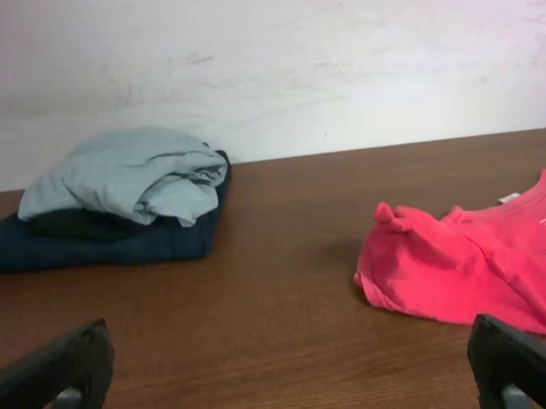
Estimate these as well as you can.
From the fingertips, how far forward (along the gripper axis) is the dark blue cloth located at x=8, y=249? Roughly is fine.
About 25 cm
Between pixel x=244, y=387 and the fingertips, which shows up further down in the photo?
Pixel x=244, y=387
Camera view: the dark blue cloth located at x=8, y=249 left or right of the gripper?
Left
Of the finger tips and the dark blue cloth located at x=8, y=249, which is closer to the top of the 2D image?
The dark blue cloth located at x=8, y=249
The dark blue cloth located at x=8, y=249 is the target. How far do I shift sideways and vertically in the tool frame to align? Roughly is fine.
Left 30 cm, down 14 cm
